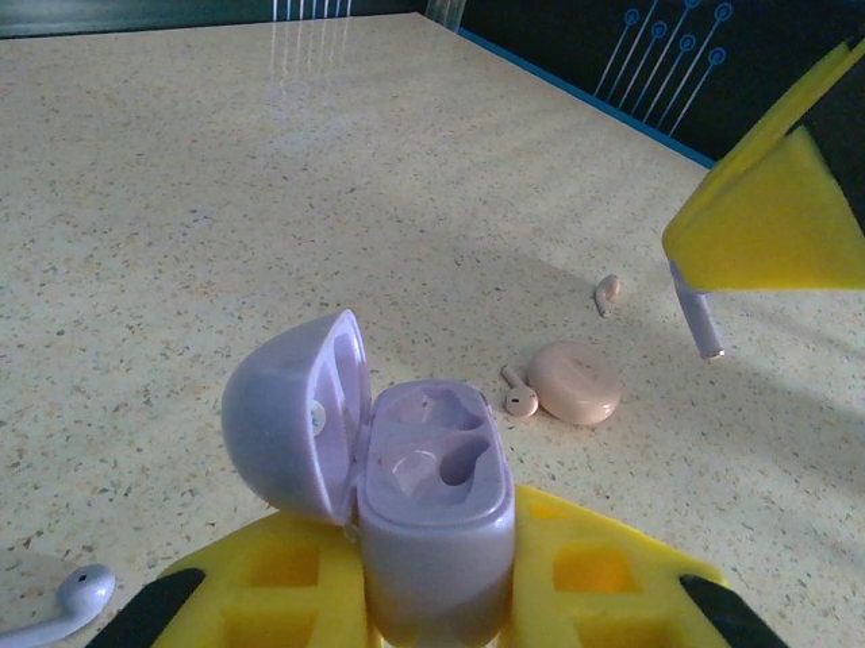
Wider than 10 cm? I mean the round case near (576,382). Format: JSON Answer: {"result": false}
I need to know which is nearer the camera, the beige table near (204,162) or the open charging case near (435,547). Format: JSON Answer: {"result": "open charging case"}
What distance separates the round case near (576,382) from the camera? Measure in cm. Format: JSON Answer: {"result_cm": 26.5}
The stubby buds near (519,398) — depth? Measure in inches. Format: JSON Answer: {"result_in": 10.4}
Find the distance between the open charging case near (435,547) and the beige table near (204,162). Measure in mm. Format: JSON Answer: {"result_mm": 359}
